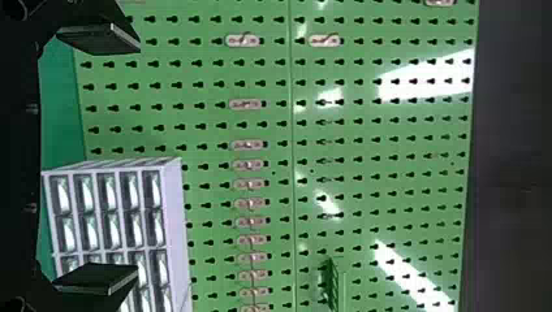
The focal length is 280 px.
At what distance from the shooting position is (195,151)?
2.255 feet

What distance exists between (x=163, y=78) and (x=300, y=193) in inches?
17.14

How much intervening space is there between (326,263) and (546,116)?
0.807 meters

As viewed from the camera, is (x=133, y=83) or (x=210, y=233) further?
(x=210, y=233)

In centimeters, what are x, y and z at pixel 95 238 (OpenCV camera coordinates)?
(-34.6, 15.5, 53.7)

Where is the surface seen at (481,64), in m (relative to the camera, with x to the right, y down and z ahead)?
(0.592, -0.270, 0.801)

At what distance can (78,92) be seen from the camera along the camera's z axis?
64.0 cm

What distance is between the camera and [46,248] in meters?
0.525

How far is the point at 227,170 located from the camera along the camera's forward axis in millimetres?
702

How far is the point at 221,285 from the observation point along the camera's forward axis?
0.741 metres

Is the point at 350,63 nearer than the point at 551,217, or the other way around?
the point at 350,63

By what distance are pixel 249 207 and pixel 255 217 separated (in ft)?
0.108

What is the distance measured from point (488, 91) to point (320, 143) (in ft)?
1.766

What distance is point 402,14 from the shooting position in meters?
0.699

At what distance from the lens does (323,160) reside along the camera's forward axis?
2.440ft

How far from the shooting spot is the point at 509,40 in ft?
2.621

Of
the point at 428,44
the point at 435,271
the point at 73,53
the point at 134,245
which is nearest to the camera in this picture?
the point at 134,245

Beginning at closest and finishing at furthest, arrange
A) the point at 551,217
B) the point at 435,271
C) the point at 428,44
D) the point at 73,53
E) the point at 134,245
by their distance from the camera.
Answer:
the point at 134,245 < the point at 73,53 < the point at 428,44 < the point at 435,271 < the point at 551,217

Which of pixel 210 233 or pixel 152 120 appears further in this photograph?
pixel 210 233

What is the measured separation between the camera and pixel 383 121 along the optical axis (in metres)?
0.731

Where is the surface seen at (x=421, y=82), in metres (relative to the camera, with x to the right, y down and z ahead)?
(0.380, -0.197, 0.728)

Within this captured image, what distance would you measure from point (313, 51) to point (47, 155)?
1.999 ft

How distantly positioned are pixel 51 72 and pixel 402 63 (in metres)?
0.794
